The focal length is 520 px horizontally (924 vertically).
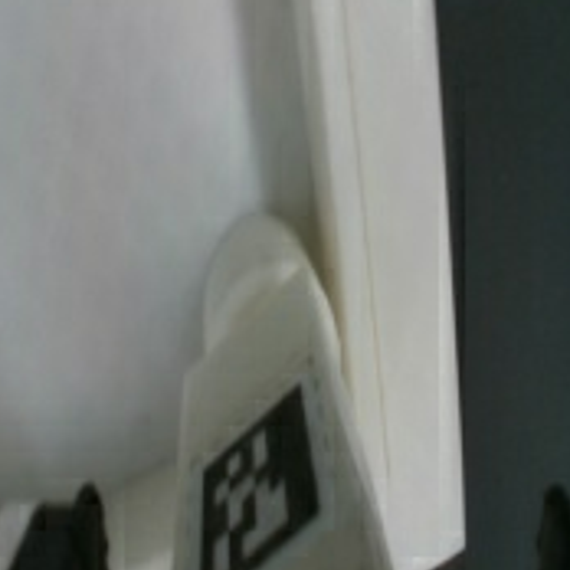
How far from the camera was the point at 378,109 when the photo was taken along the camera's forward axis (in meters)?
0.12

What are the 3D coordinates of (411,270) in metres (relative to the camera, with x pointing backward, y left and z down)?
(-0.126, -0.031, -0.002)

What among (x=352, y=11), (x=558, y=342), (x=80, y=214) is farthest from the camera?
(x=558, y=342)

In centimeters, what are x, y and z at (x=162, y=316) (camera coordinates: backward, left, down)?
(-14.4, 3.4, 0.5)

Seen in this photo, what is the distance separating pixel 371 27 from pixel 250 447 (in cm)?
6.0

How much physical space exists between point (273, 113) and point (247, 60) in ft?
0.03

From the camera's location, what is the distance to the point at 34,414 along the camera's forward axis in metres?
0.14

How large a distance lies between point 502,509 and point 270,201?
10.4 centimetres

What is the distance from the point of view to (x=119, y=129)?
0.439 ft

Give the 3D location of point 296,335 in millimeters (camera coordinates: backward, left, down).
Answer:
(-98, -2, 5)

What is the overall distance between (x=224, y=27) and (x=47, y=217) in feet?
0.18

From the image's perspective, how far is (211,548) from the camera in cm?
8.2

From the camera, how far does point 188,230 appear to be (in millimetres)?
141

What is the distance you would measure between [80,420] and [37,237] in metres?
0.03

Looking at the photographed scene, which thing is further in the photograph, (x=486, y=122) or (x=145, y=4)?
(x=486, y=122)

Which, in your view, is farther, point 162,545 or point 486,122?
point 486,122

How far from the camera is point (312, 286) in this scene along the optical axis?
0.10m

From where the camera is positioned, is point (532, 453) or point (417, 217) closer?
point (417, 217)

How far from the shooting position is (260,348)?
0.10m

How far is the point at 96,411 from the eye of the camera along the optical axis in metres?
0.15

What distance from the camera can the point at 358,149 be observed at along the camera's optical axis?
4.68 inches

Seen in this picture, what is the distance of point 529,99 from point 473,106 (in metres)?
0.02

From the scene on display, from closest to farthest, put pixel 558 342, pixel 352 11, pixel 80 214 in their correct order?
pixel 352 11
pixel 80 214
pixel 558 342
